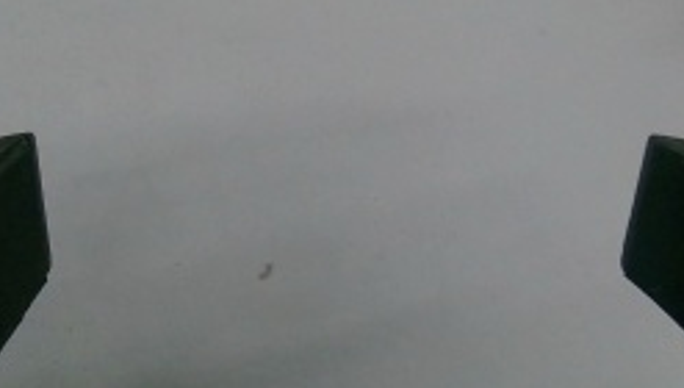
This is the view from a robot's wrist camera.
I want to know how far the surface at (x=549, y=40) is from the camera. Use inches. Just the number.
7.9
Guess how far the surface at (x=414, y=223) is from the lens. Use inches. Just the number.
6.1
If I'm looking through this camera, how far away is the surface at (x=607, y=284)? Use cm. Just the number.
16.1
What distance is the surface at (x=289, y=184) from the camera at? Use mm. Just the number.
150
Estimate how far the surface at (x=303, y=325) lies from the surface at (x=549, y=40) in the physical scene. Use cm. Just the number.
12.9
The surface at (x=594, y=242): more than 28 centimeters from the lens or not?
No
